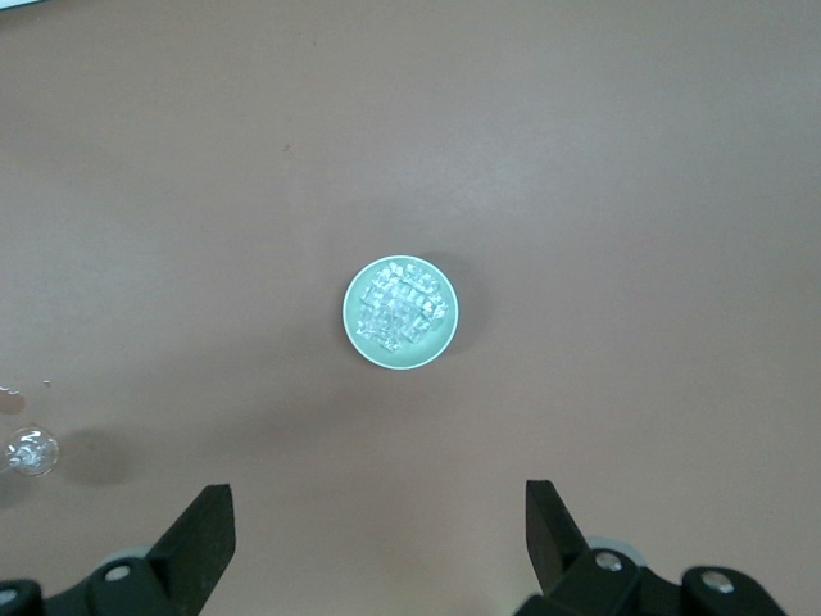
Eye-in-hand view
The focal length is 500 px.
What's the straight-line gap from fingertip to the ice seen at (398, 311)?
About 0.440 m
